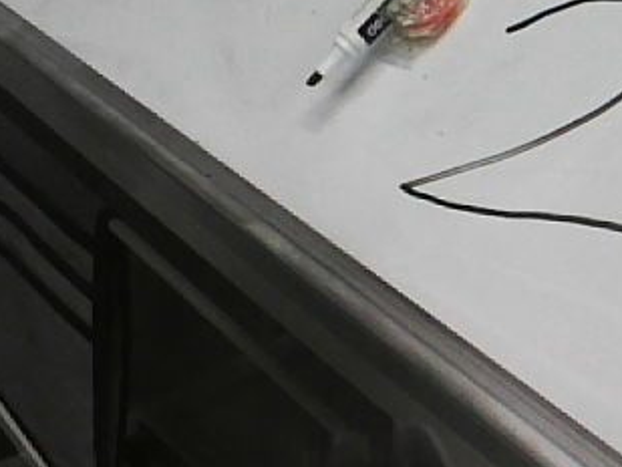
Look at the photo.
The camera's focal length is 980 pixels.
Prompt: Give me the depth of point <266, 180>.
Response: Looks like 0.460 m.

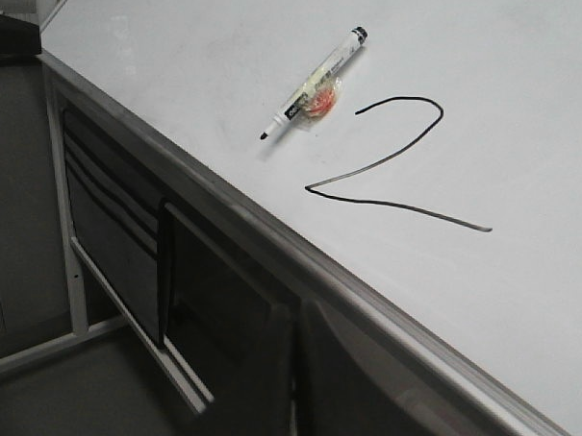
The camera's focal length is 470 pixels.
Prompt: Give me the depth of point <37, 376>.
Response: Looks like 1.239 m.

